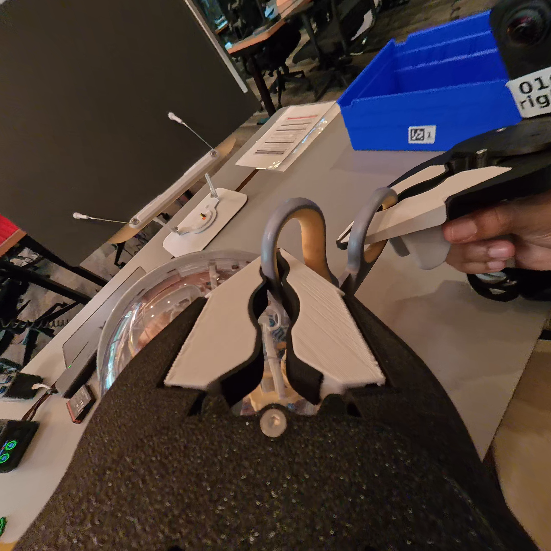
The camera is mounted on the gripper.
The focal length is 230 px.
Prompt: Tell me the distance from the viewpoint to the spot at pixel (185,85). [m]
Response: Around 0.402 m

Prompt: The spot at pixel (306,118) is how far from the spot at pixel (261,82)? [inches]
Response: Around 80.9 in

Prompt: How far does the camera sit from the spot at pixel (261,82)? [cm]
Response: Around 218.4 cm

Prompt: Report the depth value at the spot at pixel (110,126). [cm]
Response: Around 38.0 cm

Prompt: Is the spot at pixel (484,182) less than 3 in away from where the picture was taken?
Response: No

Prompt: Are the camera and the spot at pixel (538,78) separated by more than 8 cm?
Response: Yes

